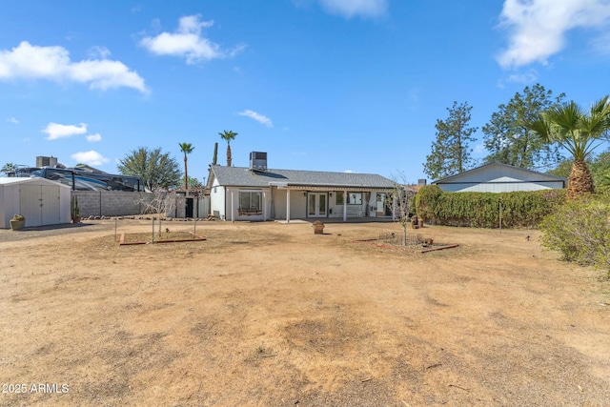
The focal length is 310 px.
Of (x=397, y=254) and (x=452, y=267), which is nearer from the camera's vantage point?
(x=452, y=267)

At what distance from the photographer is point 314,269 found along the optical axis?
740 cm

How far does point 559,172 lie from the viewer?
1383 inches

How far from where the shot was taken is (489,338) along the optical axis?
12.2 ft

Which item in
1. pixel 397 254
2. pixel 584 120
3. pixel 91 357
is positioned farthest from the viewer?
pixel 584 120

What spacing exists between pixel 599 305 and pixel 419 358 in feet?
12.6

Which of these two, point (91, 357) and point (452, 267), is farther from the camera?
point (452, 267)

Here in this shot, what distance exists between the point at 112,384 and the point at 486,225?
1962cm

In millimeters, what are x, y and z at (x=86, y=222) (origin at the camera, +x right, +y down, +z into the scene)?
(-13019, 1135, 18734)

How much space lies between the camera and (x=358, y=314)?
4.51 metres

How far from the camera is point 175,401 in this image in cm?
253

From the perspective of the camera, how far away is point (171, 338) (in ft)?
12.0

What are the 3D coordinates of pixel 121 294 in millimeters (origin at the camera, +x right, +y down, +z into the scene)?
(-3101, 1530, 5320)

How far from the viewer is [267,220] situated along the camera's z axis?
21.9 meters

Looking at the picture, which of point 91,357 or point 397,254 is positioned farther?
point 397,254

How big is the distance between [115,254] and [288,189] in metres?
12.5

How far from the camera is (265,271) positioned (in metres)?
7.12

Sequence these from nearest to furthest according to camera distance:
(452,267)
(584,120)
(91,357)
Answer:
(91,357) → (452,267) → (584,120)

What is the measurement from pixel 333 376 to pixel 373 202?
24.8 meters

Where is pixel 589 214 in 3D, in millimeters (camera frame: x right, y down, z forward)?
(6256, 252, 6922)

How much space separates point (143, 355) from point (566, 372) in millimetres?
4162

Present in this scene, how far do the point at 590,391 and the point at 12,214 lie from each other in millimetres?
20586

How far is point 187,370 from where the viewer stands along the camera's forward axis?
298 cm
